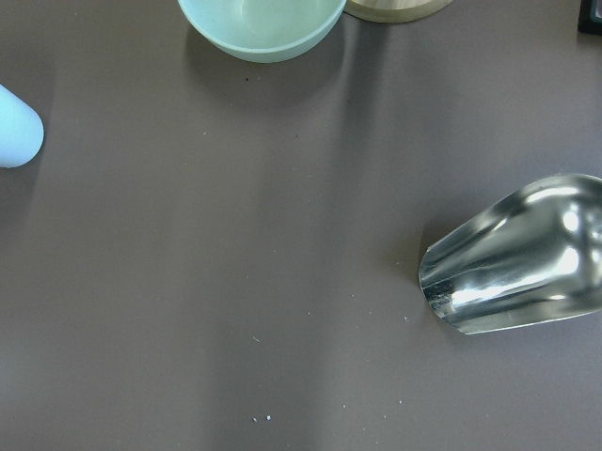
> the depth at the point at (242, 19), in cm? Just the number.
37.0
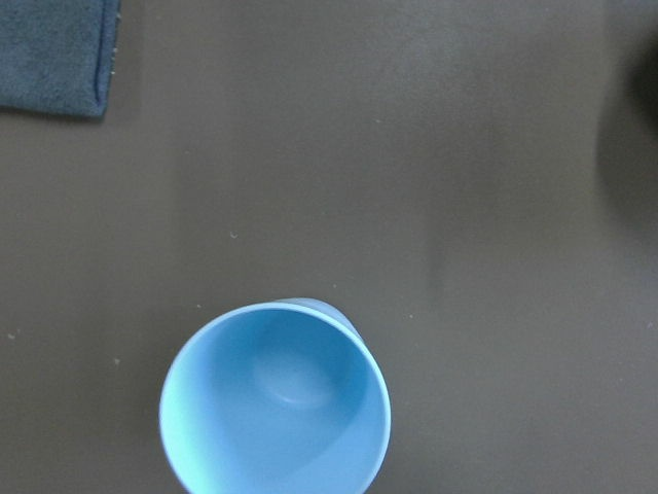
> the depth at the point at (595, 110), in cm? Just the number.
22.8
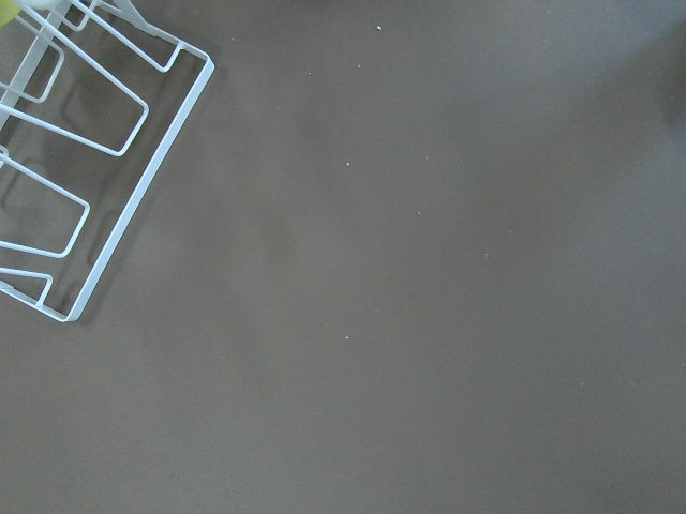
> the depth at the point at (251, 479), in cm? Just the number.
36.5
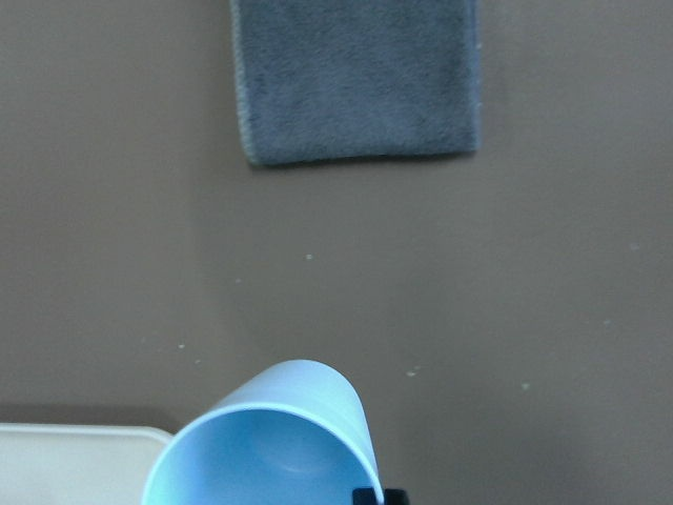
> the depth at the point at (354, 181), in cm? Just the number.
26.4
